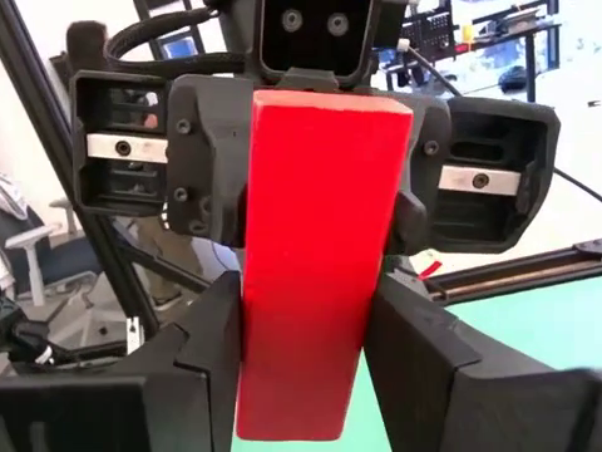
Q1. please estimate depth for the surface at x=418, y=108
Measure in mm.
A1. It's about 139 millimetres away.

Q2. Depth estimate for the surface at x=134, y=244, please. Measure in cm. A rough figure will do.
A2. It's roughly 59 centimetres from the lens.

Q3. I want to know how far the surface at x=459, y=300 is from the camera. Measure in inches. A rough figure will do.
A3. It's about 25 inches away.

